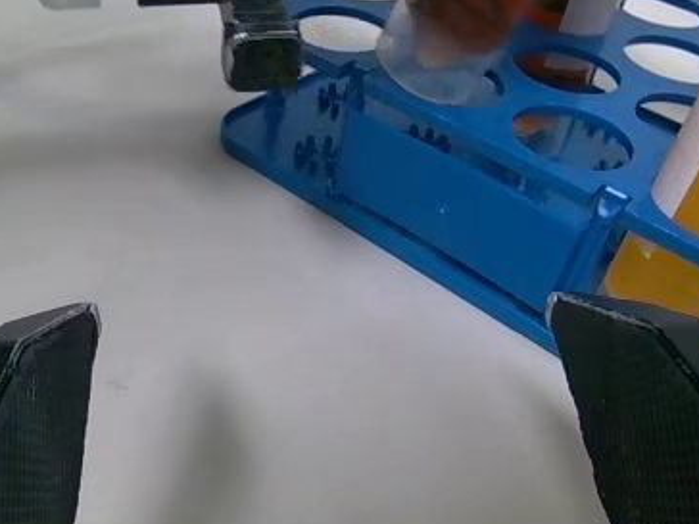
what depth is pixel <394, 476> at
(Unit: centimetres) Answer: 15.5 cm
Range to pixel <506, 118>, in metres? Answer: 0.186 m
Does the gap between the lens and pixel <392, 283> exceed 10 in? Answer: no
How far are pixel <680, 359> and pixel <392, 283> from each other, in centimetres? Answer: 12.6 cm
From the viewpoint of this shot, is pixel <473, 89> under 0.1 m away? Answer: no
